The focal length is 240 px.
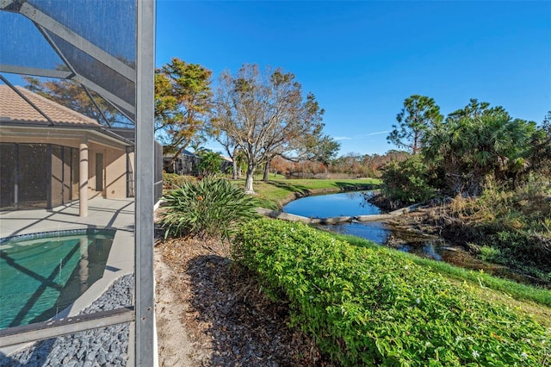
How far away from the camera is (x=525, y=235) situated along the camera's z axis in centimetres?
629

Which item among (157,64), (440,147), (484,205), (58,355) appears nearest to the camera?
(58,355)

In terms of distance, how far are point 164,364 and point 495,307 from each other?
2596 millimetres

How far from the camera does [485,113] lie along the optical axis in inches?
927

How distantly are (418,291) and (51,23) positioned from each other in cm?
319

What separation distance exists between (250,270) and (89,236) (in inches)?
142

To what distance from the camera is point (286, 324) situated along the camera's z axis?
8.30 feet

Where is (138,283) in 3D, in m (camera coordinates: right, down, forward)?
(-0.71, 0.52, 1.21)

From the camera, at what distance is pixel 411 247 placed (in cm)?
757

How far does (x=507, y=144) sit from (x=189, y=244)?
44.0ft

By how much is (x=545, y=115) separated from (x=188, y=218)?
16.2 meters

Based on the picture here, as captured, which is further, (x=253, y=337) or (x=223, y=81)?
(x=223, y=81)

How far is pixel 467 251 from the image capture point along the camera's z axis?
703 centimetres

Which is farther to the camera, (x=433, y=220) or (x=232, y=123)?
(x=232, y=123)

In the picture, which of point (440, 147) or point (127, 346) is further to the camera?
point (440, 147)

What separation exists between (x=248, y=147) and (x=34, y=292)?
41.1 feet

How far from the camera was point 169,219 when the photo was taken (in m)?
4.77

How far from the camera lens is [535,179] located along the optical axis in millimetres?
9391

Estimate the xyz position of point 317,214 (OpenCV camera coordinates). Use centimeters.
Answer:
(222, 167, 1252)

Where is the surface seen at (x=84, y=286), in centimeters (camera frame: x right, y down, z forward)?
(-258, 139, 319)

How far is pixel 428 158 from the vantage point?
12695 mm

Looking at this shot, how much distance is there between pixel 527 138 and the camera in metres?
10.1

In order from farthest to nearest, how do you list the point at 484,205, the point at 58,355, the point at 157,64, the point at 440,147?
the point at 157,64 → the point at 440,147 → the point at 484,205 → the point at 58,355
